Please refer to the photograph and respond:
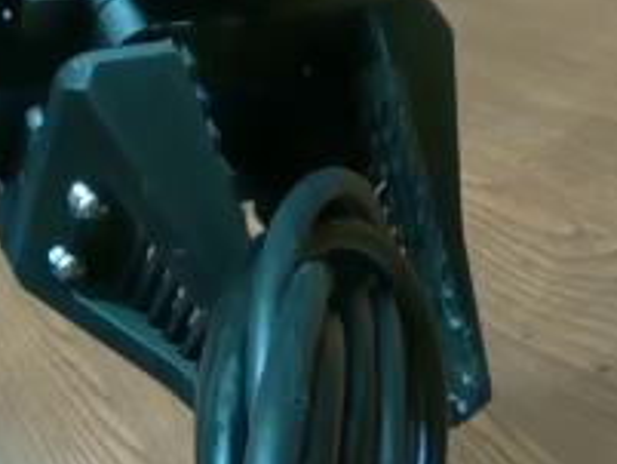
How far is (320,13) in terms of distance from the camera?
19.2cm

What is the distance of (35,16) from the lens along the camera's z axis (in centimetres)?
17.3

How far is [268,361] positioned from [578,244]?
1.672 ft

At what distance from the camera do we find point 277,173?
0.724 feet

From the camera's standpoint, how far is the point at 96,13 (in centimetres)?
17.7

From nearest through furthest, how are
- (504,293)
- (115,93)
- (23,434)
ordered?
(115,93) → (504,293) → (23,434)

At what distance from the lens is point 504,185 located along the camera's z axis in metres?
0.65

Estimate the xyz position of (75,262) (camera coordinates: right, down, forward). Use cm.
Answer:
(-4.5, 0.6, 19.0)

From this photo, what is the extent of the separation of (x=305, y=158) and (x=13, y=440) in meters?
0.56

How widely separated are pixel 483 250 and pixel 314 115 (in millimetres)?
420

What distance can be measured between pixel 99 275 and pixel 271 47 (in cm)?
5.5

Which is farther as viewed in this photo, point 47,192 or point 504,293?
point 504,293

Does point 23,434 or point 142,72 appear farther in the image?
point 23,434

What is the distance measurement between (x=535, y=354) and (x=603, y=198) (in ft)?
0.40

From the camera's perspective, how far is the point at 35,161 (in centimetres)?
18.1

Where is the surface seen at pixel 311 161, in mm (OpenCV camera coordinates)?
(1, -15, 216)

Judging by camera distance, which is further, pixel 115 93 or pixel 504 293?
pixel 504 293

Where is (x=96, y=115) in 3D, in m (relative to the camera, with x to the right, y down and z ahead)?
(-0.034, -0.019, 0.160)

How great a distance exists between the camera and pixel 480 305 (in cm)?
58.4

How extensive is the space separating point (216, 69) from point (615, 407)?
0.36m

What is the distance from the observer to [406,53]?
198 millimetres

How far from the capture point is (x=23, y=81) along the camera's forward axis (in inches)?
7.23

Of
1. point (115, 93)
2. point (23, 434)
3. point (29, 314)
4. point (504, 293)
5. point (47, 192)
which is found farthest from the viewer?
point (29, 314)
